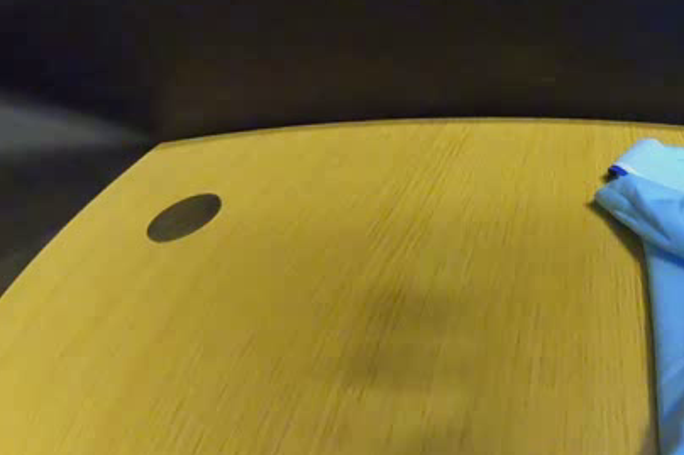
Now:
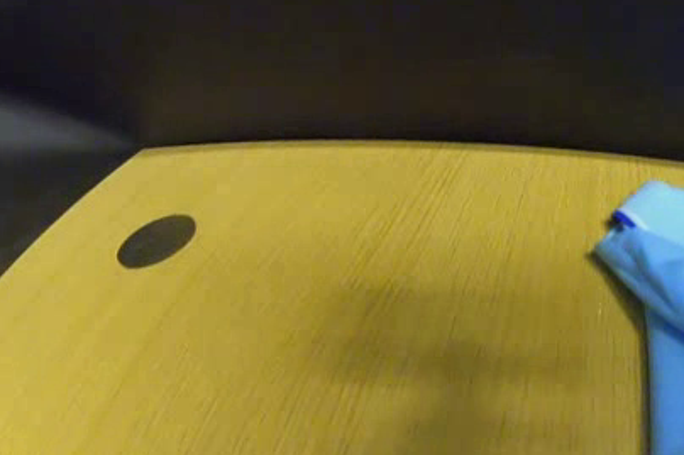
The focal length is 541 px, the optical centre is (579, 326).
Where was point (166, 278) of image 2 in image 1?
[192, 252]
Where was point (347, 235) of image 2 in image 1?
[364, 202]
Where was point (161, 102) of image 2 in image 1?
[176, 97]
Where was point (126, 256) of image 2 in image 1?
[153, 233]
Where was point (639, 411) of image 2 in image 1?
[642, 331]
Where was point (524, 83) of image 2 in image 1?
[519, 59]
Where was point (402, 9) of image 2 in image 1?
out of view
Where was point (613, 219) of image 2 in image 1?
[610, 172]
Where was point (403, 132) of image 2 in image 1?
[409, 111]
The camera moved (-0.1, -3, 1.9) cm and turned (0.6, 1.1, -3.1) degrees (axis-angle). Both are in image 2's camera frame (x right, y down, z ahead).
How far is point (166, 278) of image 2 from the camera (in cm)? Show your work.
In image 1: (192, 252)
Lens distortion: too large to triangulate
Estimated depth: about 22.8 cm
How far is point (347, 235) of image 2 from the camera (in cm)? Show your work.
In image 1: (364, 202)
Lens distortion: too large to triangulate
Estimated depth: about 26.4 cm
